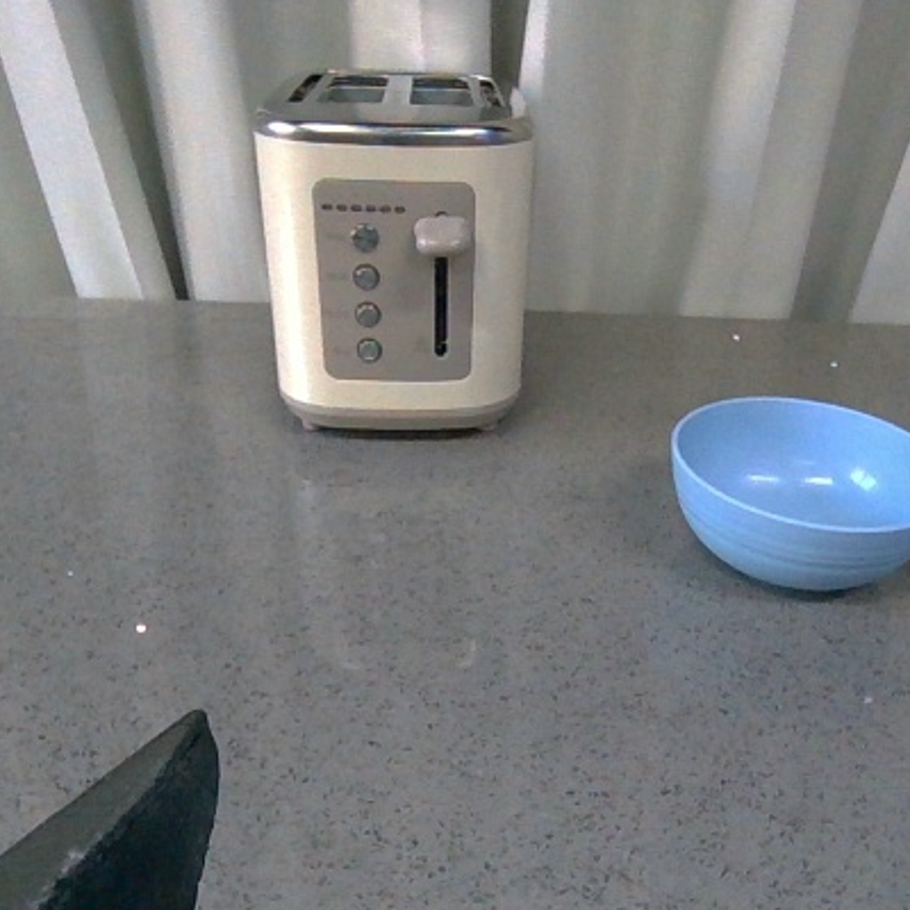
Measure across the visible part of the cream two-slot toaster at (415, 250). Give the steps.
Real span ≈ 14.2 cm
Endpoints: (267, 250), (526, 250)
Apparent span = 526 - 267 = 259 px
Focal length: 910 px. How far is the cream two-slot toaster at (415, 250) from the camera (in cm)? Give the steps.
Depth = focal length * real span / apparent span = 910 * 14.2 / 259 = 49.9 cm
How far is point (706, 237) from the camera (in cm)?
74.3
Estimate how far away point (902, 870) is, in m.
0.30
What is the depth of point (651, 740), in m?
0.35
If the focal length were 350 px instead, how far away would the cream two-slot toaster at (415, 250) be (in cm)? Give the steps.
Depth = focal length * real span / apparent span = 350 * 14.2 / 259 = 19.2 cm
